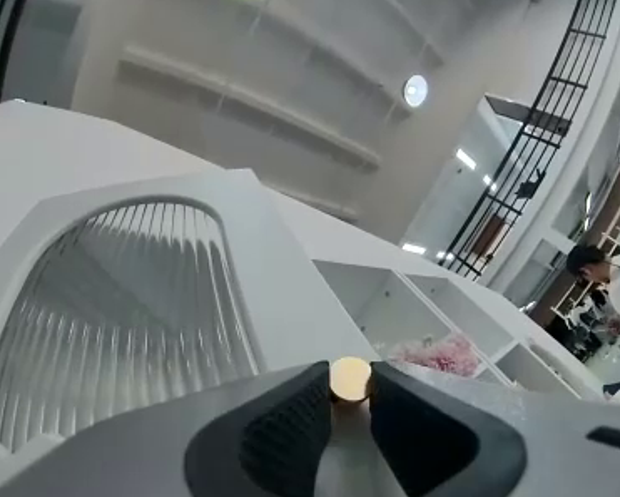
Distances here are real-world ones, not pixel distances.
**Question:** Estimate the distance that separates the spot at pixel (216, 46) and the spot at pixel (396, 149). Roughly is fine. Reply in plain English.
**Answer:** The spot at pixel (216, 46) and the spot at pixel (396, 149) are 3.8m apart.

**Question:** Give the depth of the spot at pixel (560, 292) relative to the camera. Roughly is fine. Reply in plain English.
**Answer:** The spot at pixel (560, 292) lies at roughly 4.5m from the camera.

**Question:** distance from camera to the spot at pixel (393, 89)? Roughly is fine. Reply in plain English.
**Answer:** As far as I can tell, the spot at pixel (393, 89) is 4.3m from the camera.

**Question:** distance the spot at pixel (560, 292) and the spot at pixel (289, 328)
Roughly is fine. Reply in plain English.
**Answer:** The spot at pixel (289, 328) lies at a distance from the spot at pixel (560, 292) of about 7.7m.

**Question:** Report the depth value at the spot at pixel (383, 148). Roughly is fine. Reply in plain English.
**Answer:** The spot at pixel (383, 148) sits 5.1m from the camera.

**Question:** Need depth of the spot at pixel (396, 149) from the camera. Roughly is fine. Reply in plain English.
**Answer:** The image puts the spot at pixel (396, 149) at a depth of 4.9m.

